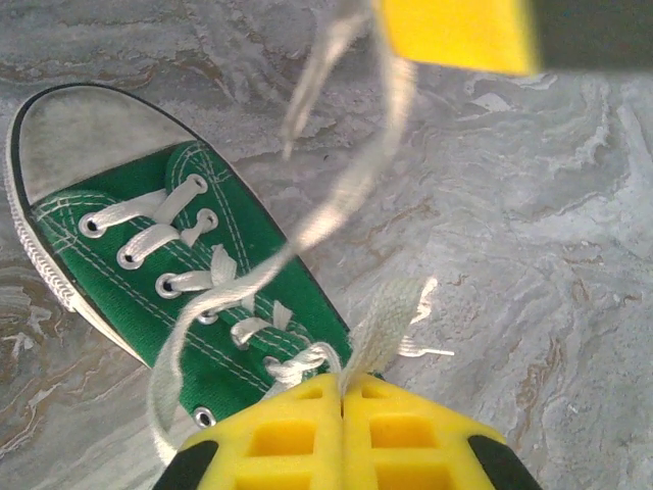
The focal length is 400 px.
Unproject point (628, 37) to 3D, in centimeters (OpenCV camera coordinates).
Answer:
(5.0, -3.5, 6.6)

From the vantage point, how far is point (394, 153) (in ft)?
0.861

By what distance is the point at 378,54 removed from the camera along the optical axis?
11.97 inches

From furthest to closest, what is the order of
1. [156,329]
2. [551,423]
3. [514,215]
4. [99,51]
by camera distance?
1. [514,215]
2. [99,51]
3. [551,423]
4. [156,329]

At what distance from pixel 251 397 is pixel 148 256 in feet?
0.209

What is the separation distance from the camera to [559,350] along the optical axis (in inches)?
9.10

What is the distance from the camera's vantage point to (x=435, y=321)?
8.50 inches

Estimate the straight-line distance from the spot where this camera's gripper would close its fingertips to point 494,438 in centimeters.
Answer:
4.0

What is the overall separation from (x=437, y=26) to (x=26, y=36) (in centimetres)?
24.8

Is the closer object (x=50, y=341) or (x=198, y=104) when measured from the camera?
(x=50, y=341)

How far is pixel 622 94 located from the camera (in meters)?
0.389

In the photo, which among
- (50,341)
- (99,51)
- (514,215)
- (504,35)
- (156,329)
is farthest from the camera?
(514,215)

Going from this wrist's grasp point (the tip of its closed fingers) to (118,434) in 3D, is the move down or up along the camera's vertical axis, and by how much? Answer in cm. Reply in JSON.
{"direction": "down", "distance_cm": 3.8}

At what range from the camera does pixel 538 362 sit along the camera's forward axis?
223 millimetres

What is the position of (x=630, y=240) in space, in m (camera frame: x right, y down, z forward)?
(0.222, -0.004, 0.294)

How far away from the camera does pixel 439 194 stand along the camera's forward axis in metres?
0.258

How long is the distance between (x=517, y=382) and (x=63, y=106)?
25.2 centimetres

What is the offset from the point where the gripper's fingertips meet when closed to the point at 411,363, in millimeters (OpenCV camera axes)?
(39, 25, 109)

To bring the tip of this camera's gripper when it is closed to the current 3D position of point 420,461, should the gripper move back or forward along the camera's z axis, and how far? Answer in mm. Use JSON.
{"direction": "back", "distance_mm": 35}

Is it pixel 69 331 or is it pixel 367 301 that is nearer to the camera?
pixel 69 331

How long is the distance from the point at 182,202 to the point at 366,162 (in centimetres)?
12.8

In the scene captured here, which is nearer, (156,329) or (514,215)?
(156,329)

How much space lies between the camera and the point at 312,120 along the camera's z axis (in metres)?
0.255

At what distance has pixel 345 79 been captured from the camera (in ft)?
0.921

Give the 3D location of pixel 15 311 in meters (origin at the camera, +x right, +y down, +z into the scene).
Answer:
(-0.129, 0.027, 0.161)

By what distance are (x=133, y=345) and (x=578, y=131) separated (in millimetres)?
367

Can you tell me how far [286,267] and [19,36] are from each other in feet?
0.665
